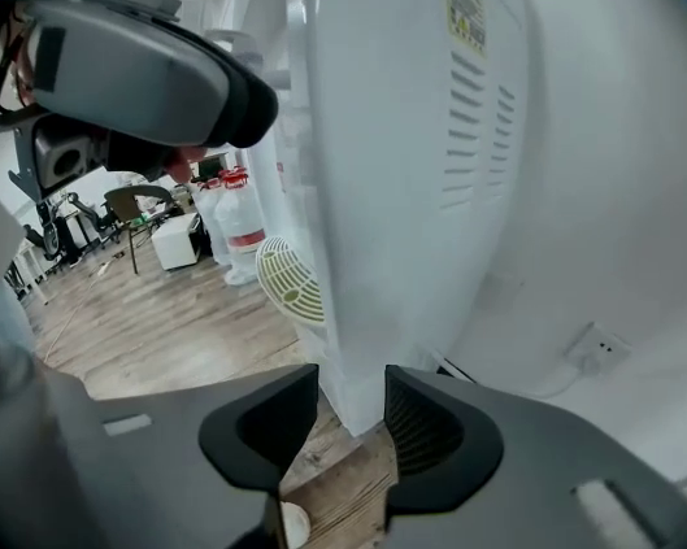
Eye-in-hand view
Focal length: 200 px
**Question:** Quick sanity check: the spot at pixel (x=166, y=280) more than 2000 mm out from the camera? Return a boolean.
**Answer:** False

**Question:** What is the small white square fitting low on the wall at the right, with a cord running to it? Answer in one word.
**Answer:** Outlet

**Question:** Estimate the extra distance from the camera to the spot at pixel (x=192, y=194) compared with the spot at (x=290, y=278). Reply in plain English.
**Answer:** That's about 718 mm.

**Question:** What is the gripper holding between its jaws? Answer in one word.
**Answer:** Nothing

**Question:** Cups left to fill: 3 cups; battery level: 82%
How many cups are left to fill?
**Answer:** 3 cups

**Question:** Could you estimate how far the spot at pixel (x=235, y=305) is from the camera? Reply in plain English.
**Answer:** It's about 830 mm away.

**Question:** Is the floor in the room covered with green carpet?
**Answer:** No, the floor has a wood-plank look.

